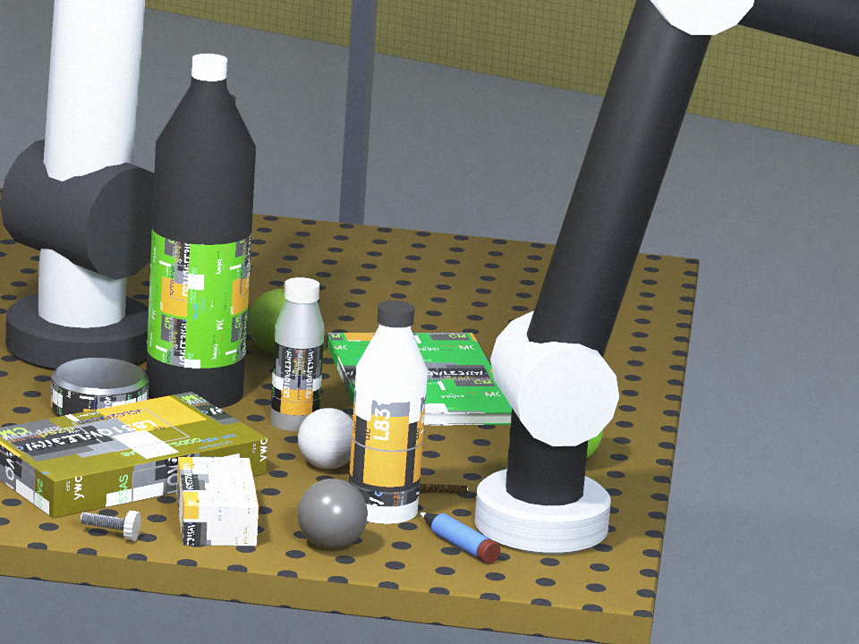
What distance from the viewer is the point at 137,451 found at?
2703mm

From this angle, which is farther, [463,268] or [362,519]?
[463,268]

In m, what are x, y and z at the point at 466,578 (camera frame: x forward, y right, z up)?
(2.588, 0.030, -0.204)

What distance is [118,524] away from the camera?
260.9cm

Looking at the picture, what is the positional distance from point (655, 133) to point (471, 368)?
19.89 inches

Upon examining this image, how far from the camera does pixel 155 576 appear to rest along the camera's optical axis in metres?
2.59

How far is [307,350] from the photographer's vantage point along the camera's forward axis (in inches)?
111.58

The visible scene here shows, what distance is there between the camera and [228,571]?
2.58m

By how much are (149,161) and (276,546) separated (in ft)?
10.41

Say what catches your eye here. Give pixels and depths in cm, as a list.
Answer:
- bottle (297, 356): 283.4 cm
- can (96, 385): 283.4 cm

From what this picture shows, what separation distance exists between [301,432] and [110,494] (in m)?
0.19

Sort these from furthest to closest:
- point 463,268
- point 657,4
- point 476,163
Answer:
point 476,163, point 463,268, point 657,4

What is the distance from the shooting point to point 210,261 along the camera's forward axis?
284.4 cm

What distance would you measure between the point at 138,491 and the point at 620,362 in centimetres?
58.4

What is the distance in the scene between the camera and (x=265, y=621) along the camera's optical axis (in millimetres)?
3991

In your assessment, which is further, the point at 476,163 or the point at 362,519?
the point at 476,163

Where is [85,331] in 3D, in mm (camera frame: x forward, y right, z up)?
(2959, -313, -9)

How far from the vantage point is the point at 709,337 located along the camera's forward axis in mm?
5071
